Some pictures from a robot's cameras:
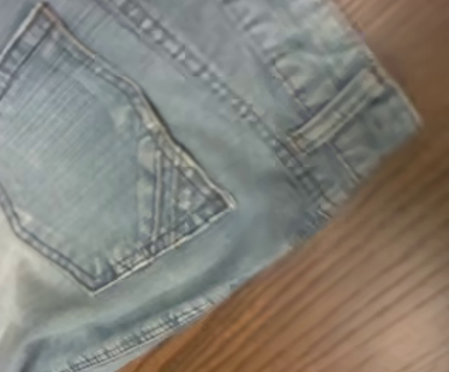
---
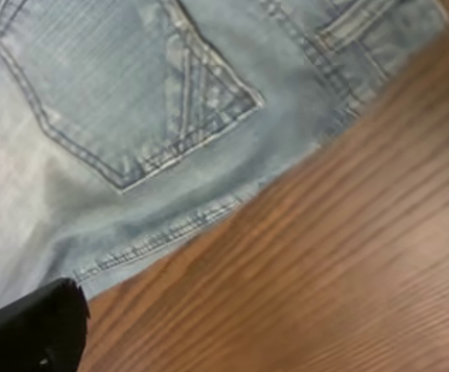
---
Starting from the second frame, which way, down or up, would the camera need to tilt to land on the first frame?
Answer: up
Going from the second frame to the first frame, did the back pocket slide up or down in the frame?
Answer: down
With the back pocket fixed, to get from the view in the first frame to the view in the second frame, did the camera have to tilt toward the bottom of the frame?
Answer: yes
